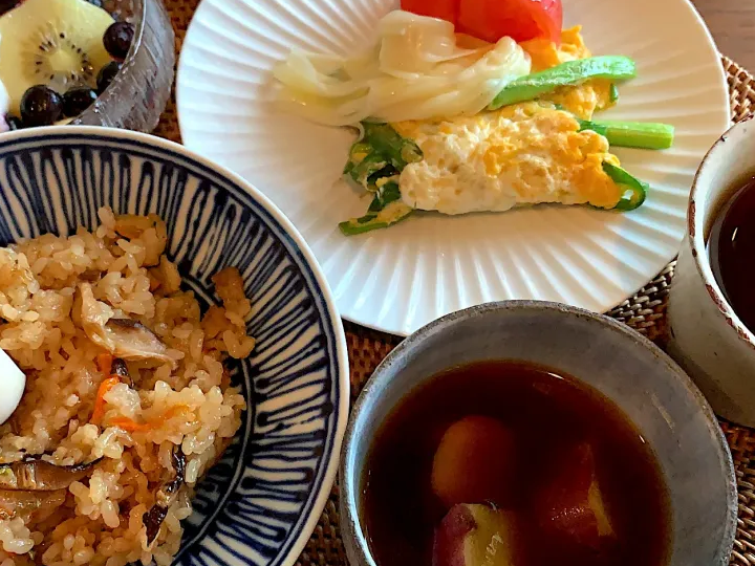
So how long's the yellow egg at (516, 148)? No need to be exact.
=> ~0.08 m
Tell me which of the mixed rice and the kiwi slice at (51, 44) is more distant from the lens.
=> The kiwi slice
closer to camera: the sweet potato chunk at (575, 500) or the green vegetable at (563, 78)?
=> The sweet potato chunk
Along the viewing direction, how far away is the yellow egg at (516, 148)? No need to be exact.
=> ~0.38 m
